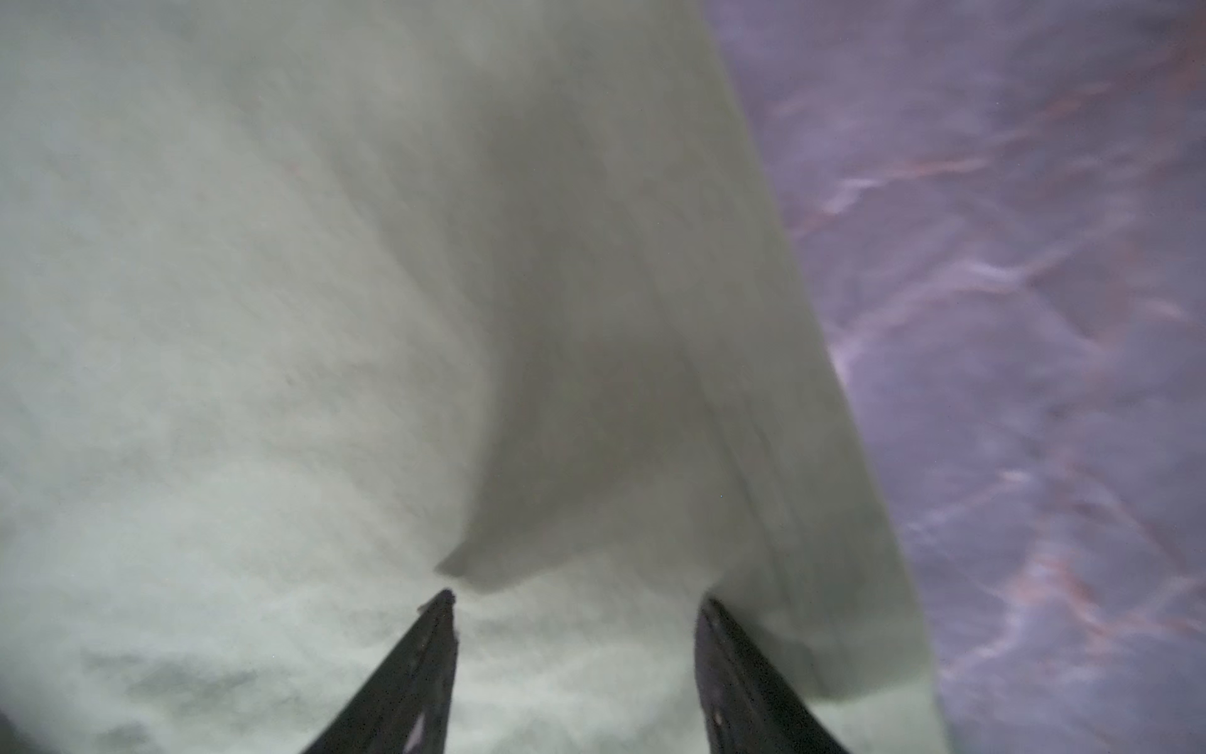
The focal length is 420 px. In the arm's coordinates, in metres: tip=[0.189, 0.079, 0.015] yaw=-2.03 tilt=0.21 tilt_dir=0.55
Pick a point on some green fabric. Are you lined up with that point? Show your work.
Green fabric: pixel (412, 336)
Where the gripper would land: (578, 593)
Gap right in the picture ≈ -0.033 m
Gap up in the picture ≈ 0.058 m
Picture right, in the arm's axes = (cos(yaw), sin(yaw)) = (cos(-2.03), sin(-2.03)) = (-0.443, -0.896)
Picture up, in the arm's axes = (-sin(yaw), cos(yaw)) = (0.896, -0.443)
Move = gap right × picture right + gap up × picture up = -0.033 × (-0.443, -0.896) + 0.058 × (0.896, -0.443) = (0.067, 0.004) m
Target = tip + move = (0.189, 0.079) + (0.067, 0.004) = (0.256, 0.083) m
Distance to move = √(0.067² + 0.004²) = 0.067 m
Lined up (within 0.02 m)? 0.067 ≥ 0.02, so no
